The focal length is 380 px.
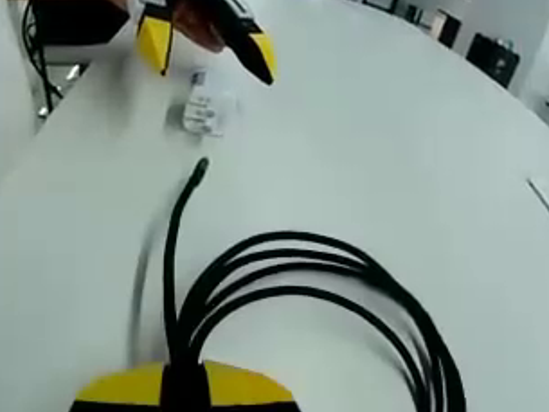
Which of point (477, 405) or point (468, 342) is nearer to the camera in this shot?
point (477, 405)

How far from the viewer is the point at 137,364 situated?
133 millimetres

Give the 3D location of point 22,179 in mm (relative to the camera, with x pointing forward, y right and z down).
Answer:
(184, -144, -16)

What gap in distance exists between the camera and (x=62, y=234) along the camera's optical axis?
0.17 metres

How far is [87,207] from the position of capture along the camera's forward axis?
0.18m

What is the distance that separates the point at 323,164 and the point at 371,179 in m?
0.04

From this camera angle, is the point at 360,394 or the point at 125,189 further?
the point at 125,189

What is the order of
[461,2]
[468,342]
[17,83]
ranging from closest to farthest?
1. [468,342]
2. [17,83]
3. [461,2]

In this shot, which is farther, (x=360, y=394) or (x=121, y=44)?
(x=121, y=44)

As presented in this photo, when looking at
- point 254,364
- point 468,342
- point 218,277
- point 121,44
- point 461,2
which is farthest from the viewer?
point 461,2

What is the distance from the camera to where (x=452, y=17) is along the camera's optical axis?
3.18 metres

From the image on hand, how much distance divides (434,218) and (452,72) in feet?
2.72

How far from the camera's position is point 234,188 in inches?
9.40

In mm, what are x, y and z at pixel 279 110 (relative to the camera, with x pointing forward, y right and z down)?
(352, 7, -90)

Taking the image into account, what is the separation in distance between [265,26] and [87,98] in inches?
18.08

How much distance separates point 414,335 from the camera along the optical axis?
0.19 meters

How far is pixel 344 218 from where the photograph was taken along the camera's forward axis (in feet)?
0.82

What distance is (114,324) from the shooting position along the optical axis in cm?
14.2

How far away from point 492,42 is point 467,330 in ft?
9.97

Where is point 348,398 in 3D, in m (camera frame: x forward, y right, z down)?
(0.150, 0.037, 0.083)

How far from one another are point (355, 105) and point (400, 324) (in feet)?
0.98

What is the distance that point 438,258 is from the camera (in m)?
0.25

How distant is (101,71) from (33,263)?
242 millimetres
